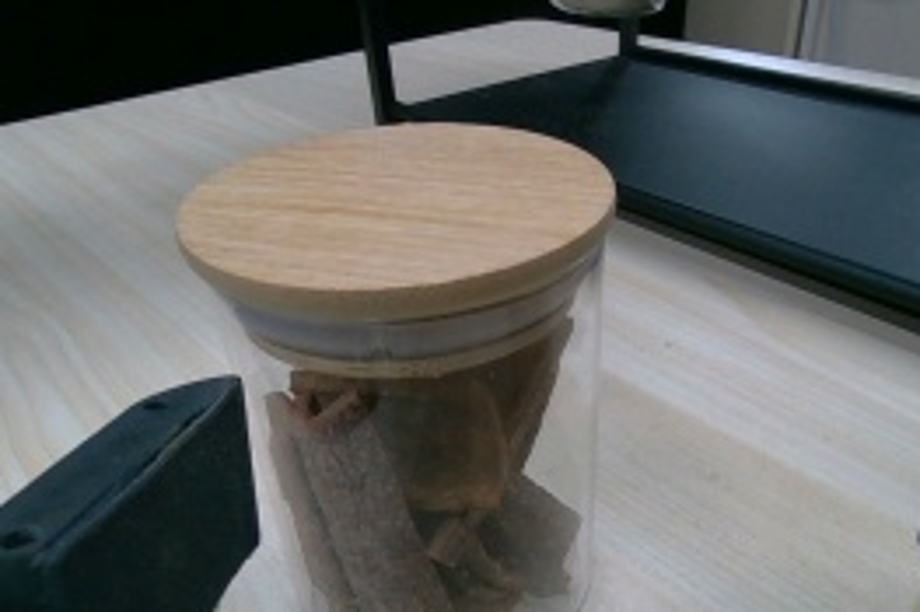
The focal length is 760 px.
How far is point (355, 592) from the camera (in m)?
0.133
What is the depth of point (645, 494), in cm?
18.6
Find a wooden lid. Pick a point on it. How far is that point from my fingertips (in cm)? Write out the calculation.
Where the fingertips would meet: pixel (576, 402), depth ~ 11.2 cm
Wooden lid: pixel (386, 225), depth ~ 11.0 cm
Forward = object depth - fingertip depth = 11.0 - 11.2 = -0.2 cm
Right of the fingertips ~ -2.8 cm
Down from the fingertips ~ -2.6 cm
Distance = sqrt(forward**2 + right**2 + down**2) = sqrt((-0.2)**2 + (-2.8)**2 + (-2.6)**2) = 3.8 cm
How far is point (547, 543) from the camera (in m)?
0.135
